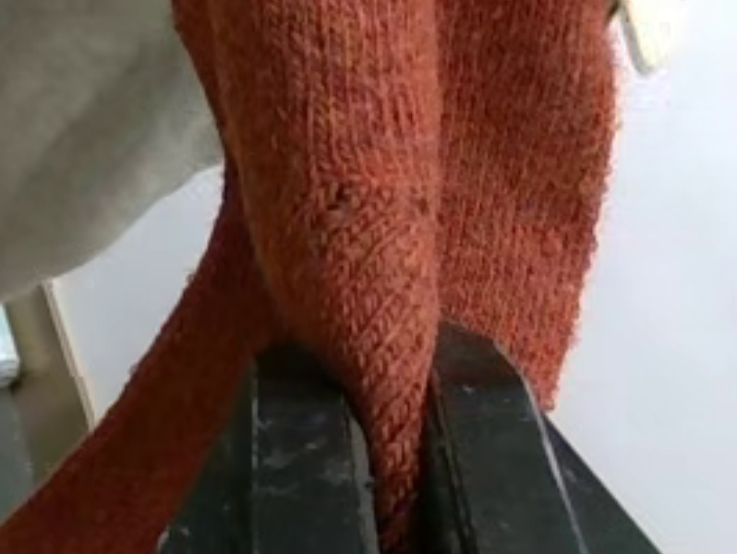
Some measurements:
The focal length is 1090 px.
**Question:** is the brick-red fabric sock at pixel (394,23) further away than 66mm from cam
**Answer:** yes

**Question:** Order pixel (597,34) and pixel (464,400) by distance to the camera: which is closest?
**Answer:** pixel (464,400)

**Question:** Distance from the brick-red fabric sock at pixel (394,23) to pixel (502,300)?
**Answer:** ~34mm

